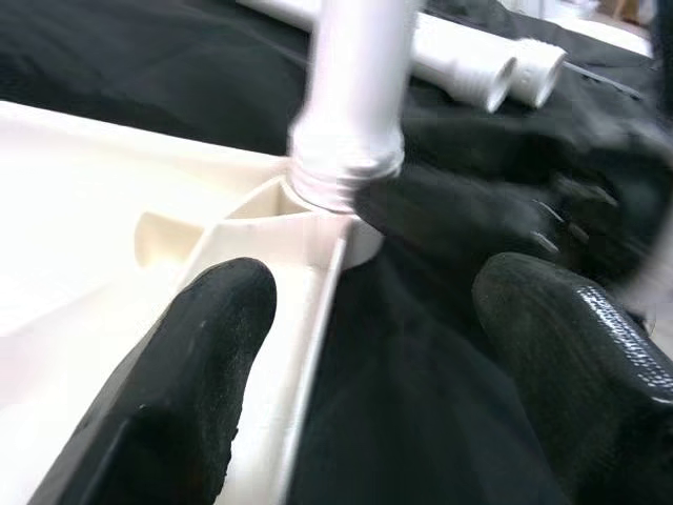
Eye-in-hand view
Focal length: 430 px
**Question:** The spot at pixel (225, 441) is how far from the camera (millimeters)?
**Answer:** 73 mm

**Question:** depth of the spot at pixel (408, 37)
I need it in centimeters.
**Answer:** 15.1 cm

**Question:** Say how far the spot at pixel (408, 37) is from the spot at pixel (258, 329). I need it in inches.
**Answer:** 4.7 in

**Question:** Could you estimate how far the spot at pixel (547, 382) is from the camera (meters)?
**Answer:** 0.072 m

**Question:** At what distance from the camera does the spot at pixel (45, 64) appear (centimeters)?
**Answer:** 27.7 cm

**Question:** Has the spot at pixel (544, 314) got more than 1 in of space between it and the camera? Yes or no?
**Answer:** yes

